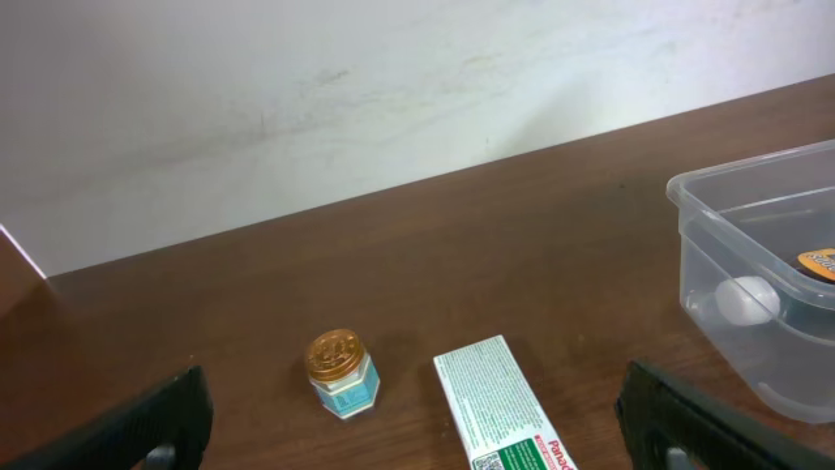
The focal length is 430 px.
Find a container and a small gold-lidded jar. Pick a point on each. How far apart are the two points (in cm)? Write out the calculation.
Container: pixel (754, 203), depth ≈ 27.9 cm
Small gold-lidded jar: pixel (337, 359), depth ≈ 27.9 cm
Gap in the image plane ≈ 29.6 cm
Depth gap = 27.9 - 27.9 = 0.0 cm
Total distance = √(gap in the image plane² + depth gap²) = √(29.6² + 0.0²) = 29.6 cm
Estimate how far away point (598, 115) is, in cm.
60.1
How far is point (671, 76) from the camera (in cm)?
58.3
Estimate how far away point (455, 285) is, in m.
0.397
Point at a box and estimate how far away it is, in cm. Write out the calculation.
Pixel: (505, 430)
Opposite edges: (458, 429), (537, 401)
Size in the image = √((537 - 458)² + (429 - 401)²) = 84 px
Actual size ≈ 4.7 cm
Distance = focal length × actual size / size in the image = 430 × 4.7 / 84 = 24.1 cm
